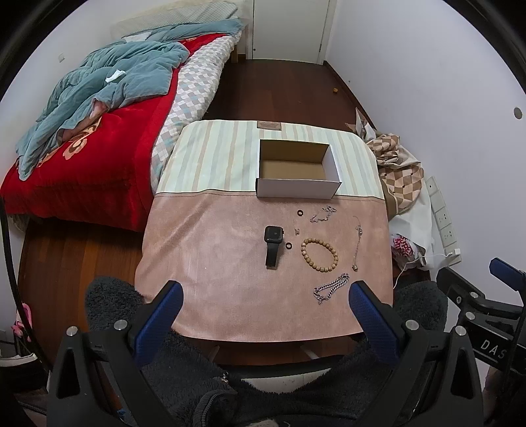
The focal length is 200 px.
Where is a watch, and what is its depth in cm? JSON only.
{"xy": [273, 233], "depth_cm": 37.8}
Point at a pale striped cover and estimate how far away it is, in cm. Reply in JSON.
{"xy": [214, 154], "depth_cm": 51.2}
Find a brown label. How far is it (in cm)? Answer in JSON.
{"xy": [262, 125], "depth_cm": 57.4}
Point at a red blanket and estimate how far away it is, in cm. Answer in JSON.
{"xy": [95, 180], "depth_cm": 45.7}
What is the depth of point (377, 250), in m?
0.422
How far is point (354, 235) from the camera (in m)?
0.435
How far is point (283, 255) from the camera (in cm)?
40.8
